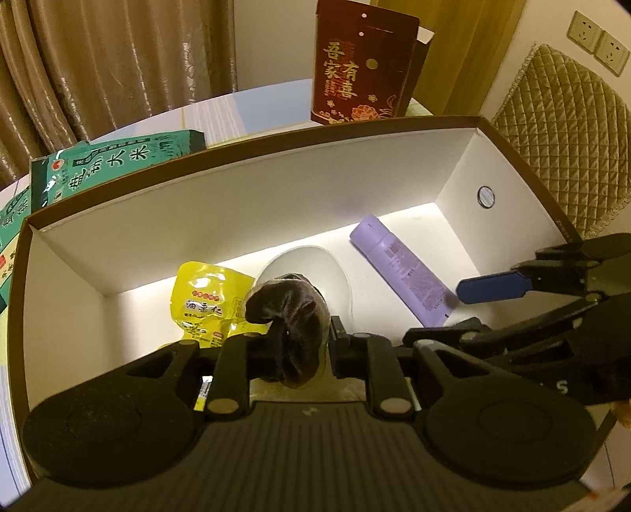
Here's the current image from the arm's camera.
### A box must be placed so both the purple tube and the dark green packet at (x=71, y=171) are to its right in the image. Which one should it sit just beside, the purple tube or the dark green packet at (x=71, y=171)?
the dark green packet

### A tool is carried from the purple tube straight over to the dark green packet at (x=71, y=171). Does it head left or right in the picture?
left

